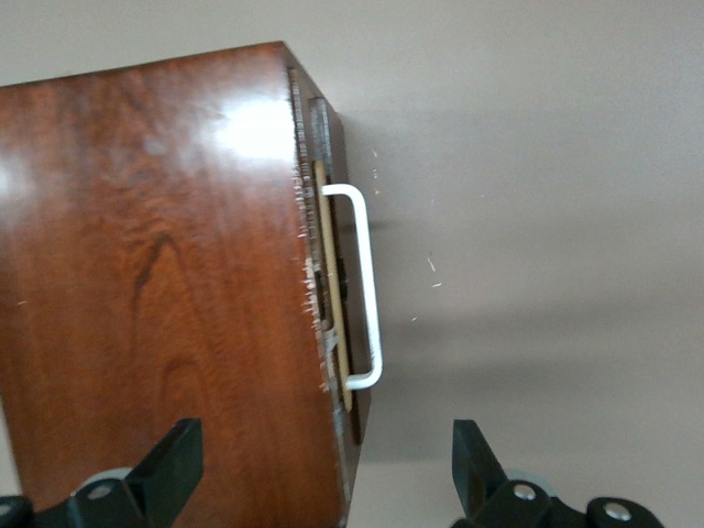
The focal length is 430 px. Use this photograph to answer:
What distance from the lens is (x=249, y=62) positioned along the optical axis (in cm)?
27.0

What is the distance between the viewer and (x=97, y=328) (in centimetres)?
30.8

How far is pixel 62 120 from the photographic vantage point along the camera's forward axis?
0.947ft

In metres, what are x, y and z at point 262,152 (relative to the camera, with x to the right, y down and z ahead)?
(-0.061, -0.076, 0.277)

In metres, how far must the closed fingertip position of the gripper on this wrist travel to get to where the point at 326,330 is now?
0.142

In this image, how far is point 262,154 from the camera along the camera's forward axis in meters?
0.278

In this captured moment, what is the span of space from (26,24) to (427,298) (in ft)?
1.860

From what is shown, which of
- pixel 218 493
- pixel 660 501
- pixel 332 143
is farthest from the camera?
pixel 660 501

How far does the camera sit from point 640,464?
1.616 ft

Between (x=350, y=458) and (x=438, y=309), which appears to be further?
(x=438, y=309)

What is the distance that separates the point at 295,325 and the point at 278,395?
54 millimetres

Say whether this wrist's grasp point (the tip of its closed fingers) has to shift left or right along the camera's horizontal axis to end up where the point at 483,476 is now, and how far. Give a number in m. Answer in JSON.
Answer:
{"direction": "right", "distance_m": 0.044}

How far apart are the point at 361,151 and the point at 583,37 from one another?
10.10 inches

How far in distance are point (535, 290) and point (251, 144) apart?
13.88 inches

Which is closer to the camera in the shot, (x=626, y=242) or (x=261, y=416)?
(x=261, y=416)

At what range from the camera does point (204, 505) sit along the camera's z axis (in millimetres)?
321

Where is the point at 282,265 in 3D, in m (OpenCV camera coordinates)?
(-0.049, -0.002, 0.287)

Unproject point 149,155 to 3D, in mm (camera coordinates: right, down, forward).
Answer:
(-139, -76, 286)

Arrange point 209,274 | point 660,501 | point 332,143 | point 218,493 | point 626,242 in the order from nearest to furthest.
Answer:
point 209,274 → point 218,493 → point 332,143 → point 626,242 → point 660,501

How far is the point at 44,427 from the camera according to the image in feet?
1.065

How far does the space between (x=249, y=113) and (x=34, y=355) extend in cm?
24.2

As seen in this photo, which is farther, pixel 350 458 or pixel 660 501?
pixel 660 501

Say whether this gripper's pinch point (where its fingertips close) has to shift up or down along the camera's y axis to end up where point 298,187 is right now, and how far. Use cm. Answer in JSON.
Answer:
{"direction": "up", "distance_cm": 11.5}

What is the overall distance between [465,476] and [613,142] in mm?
444

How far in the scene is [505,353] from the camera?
0.491 metres

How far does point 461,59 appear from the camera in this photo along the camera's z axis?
0.452m

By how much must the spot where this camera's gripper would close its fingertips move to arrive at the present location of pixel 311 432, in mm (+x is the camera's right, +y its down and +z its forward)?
(-21, 54, 138)
